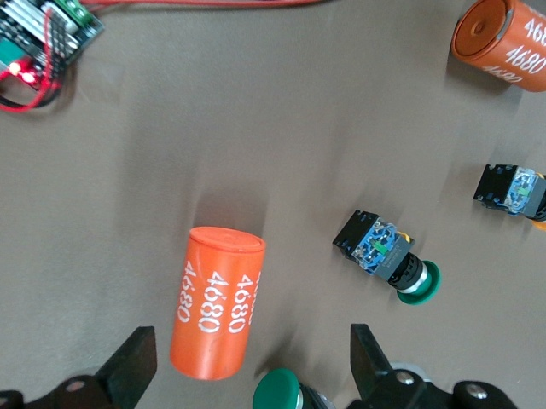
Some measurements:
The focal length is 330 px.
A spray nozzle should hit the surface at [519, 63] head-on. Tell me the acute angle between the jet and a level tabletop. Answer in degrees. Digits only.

36

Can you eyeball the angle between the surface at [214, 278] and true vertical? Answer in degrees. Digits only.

76

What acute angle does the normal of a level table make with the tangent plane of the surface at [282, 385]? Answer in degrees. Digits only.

12

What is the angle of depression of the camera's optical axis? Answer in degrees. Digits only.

70

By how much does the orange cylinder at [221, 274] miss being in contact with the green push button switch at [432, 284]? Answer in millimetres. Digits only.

124

